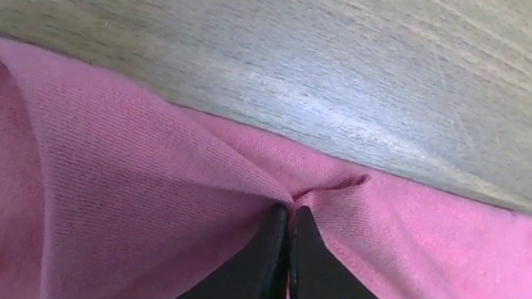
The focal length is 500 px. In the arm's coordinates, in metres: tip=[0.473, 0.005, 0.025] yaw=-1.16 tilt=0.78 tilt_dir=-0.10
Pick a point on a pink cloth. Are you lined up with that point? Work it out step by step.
Pink cloth: pixel (53, 182)
Spot straight below the gripper: (281, 210)
Gap right in the picture ≈ -0.061 m
Gap up in the picture ≈ 0.019 m
Picture right, in the arm's axes = (cos(yaw), sin(yaw)) = (cos(-1.16), sin(-1.16)) = (0.399, -0.917)
Picture up, in the arm's axes = (-sin(yaw), cos(yaw)) = (0.917, 0.399)
Move = gap right · picture right + gap up · picture up = -0.061 · (0.399, -0.917) + 0.019 · (0.917, 0.399) = (-0.007, 0.064) m
New position = tip + move = (0.473, 0.005) + (-0.007, 0.064) = (0.466, 0.069) m
Length of the move = √((-0.007)² + 0.064²) = 0.064 m
Lined up (within 0.02 m)? 0.064 ≥ 0.02, so no
